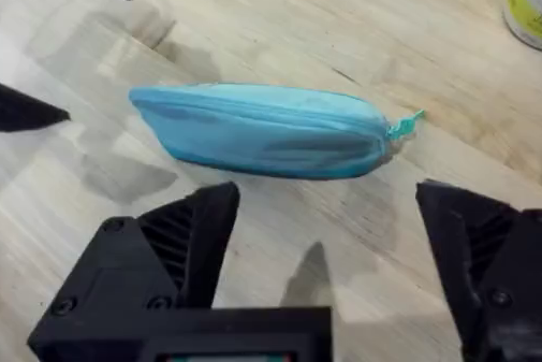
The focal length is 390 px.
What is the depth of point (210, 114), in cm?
33.1
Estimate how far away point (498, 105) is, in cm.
38.7
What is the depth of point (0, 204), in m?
0.416
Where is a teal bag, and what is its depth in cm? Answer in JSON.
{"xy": [281, 131], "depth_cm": 31.9}
